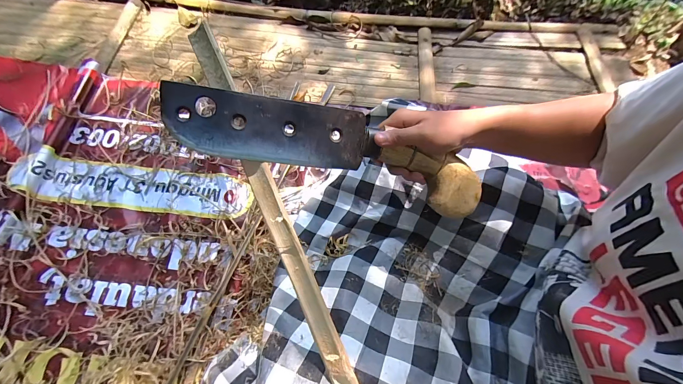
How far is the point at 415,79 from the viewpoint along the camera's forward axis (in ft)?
2.563

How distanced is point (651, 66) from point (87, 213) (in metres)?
2.382

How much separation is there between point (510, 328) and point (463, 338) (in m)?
0.061

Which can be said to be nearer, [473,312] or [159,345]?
[473,312]

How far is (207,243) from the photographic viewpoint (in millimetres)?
574

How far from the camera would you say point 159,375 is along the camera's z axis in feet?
1.538

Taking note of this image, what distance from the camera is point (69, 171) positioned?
24.60 inches

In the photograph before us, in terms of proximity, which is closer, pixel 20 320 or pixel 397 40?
pixel 20 320

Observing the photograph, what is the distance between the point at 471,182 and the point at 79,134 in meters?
0.836

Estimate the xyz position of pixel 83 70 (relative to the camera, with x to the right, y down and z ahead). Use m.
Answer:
(-0.622, -0.293, 0.695)

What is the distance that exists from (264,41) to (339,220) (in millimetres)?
629

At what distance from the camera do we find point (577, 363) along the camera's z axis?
0.850 feet

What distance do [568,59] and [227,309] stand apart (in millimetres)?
1072

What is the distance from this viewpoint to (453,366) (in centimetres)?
33.1

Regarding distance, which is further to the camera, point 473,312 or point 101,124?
point 101,124

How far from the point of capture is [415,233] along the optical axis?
18.48 inches

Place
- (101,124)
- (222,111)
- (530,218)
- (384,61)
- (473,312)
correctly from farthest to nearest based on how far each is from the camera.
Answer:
1. (384,61)
2. (101,124)
3. (530,218)
4. (473,312)
5. (222,111)

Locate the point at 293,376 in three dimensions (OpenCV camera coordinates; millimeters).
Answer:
(-54, 209, 326)

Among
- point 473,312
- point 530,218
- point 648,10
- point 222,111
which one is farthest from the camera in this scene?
point 648,10

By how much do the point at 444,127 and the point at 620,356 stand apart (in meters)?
0.239

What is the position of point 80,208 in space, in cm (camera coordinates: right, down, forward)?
(-53.1, 3.4, 58.6)

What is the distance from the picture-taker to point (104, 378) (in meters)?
0.453

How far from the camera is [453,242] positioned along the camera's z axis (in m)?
0.440
